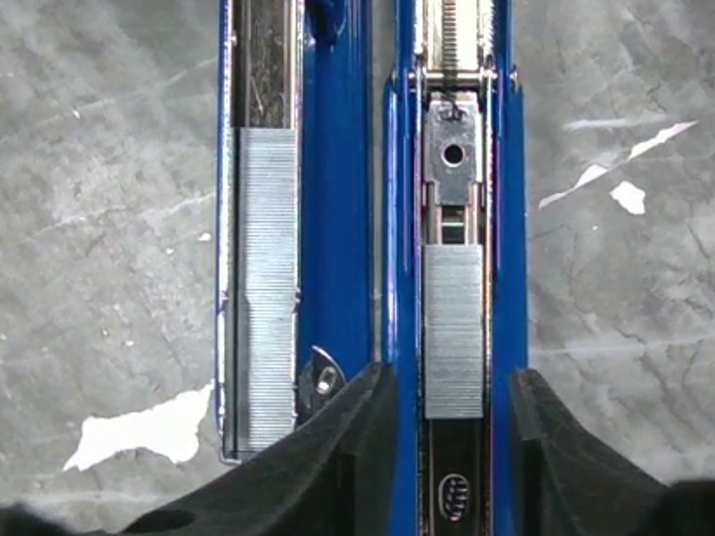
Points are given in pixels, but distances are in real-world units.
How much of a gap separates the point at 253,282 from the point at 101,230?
0.054 metres

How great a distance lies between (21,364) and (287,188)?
0.087 m

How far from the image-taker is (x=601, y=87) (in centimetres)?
17.3

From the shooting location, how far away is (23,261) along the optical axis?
0.642 feet

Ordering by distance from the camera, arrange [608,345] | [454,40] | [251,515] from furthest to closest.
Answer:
[608,345], [454,40], [251,515]

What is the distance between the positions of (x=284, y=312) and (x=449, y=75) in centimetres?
5.9

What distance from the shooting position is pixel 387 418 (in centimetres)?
14.4

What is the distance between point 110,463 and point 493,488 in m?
0.096

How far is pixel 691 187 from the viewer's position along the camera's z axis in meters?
0.171

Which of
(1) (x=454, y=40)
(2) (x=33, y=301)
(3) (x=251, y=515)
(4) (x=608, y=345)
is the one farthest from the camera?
(2) (x=33, y=301)

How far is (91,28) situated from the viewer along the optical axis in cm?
19.0

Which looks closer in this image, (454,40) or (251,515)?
(251,515)

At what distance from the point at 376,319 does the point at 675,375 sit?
2.91 inches

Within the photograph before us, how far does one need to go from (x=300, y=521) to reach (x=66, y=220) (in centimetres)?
13.6

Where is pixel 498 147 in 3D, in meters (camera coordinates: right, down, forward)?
(0.030, -0.026, 0.158)

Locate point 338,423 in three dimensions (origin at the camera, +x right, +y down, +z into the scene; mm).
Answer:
(-2, 23, 112)

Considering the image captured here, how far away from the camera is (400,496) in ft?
0.535

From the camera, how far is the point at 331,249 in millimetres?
172

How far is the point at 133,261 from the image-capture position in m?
0.192

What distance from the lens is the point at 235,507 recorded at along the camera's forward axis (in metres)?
0.082

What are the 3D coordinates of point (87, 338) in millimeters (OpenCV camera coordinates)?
(-64, 17, 194)

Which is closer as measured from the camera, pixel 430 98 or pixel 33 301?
pixel 430 98
